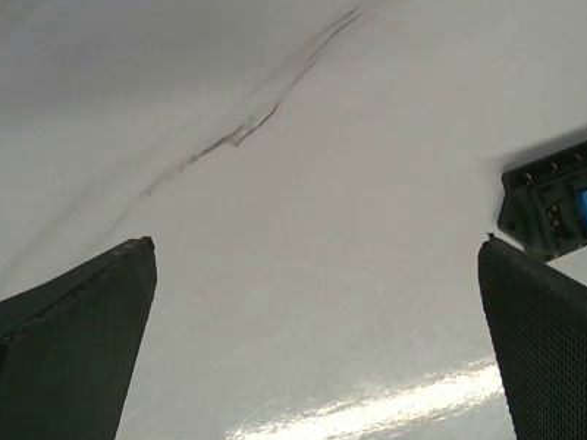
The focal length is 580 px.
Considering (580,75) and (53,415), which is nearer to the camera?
(53,415)

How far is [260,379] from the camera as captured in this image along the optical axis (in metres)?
0.30

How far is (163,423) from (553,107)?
265mm

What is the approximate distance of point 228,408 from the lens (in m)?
0.30

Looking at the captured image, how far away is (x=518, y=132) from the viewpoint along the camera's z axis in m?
0.30

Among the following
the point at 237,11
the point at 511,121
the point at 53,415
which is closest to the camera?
the point at 53,415

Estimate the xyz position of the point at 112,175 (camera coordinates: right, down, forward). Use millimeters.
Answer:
(-89, -22, 285)

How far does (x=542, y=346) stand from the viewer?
0.357 ft

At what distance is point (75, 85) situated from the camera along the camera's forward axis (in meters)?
0.28

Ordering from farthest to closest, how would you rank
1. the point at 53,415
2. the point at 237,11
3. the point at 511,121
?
1. the point at 511,121
2. the point at 237,11
3. the point at 53,415

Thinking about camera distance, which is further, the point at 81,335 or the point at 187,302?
the point at 187,302

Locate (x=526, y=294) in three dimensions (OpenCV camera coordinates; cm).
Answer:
(4.8, 1.5, 11.7)

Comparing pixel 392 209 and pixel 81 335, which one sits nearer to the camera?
pixel 81 335

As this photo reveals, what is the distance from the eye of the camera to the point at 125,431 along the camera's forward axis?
297mm

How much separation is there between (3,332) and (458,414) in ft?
0.91

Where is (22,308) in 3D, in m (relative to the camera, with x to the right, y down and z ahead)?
(-0.045, 0.015, 0.099)

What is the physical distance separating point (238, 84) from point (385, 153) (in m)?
0.08

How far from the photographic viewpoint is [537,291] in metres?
0.11

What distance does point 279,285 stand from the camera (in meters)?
0.30

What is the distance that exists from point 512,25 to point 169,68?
18.4 centimetres

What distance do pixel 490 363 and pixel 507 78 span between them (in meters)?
0.15

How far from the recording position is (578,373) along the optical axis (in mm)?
94

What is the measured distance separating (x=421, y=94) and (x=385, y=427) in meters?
0.18
